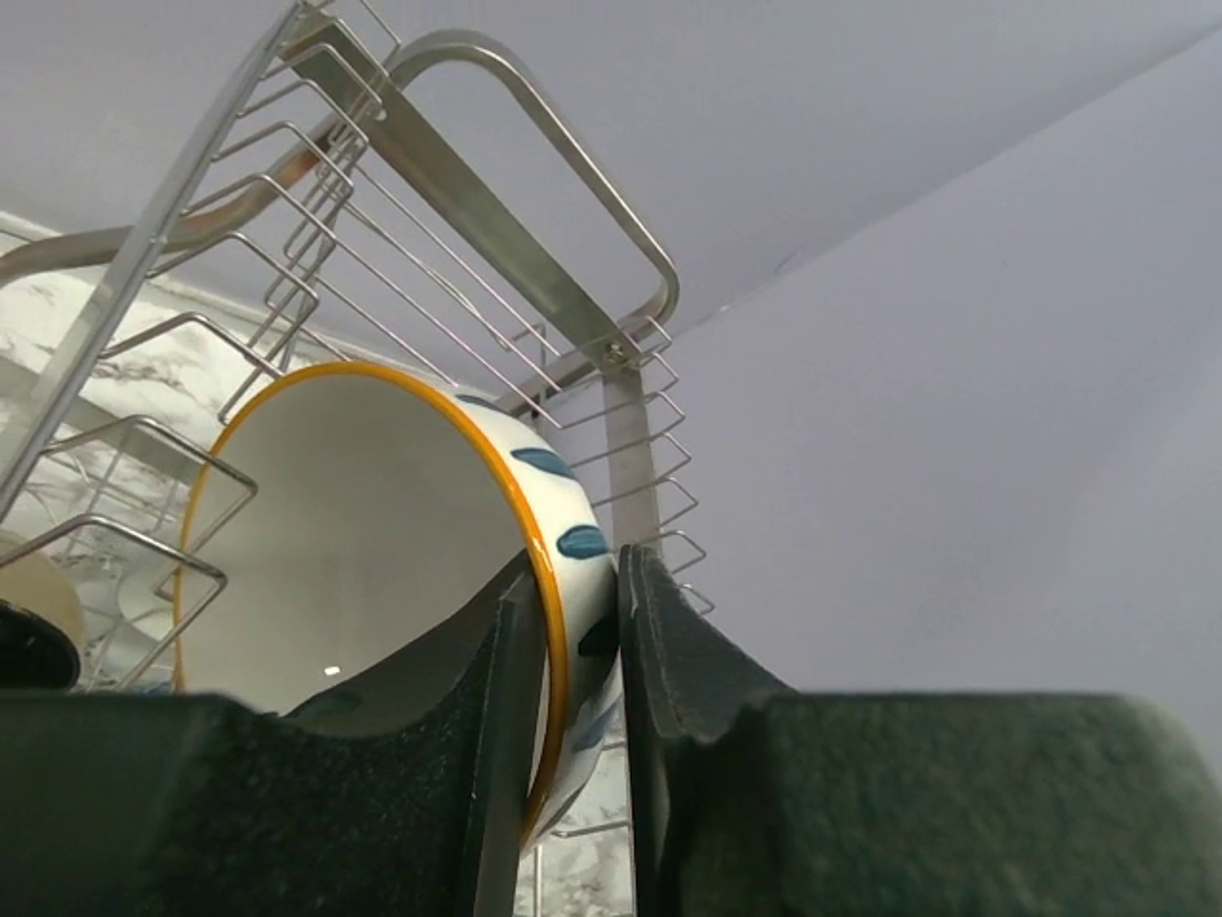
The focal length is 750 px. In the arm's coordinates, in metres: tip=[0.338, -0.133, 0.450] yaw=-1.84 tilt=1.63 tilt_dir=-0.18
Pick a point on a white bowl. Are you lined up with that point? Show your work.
White bowl: at (401, 488)
Where the gripper would land if lowered straight down: (581, 561)
Error right in the image ≈ -0.016 m
Error up in the image ≈ 0.034 m
Image right, in the arm's axes = (cos(yaw), sin(yaw)) = (cos(-1.84), sin(-1.84)) = (-0.266, -0.964)
Image up, in the arm's axes = (-sin(yaw), cos(yaw)) = (0.964, -0.266)
Move = error right * image right + error up * image up = -0.016 * (-0.266, -0.964) + 0.034 * (0.964, -0.266) = (0.037, 0.006) m
New position = tip + move = (0.338, -0.133) + (0.037, 0.006) = (0.375, -0.127) m
Length of the move = sqrt(0.037^2 + 0.006^2) = 0.037 m
Lined up (within 0.02 m)? 0.037 >= 0.02, so no
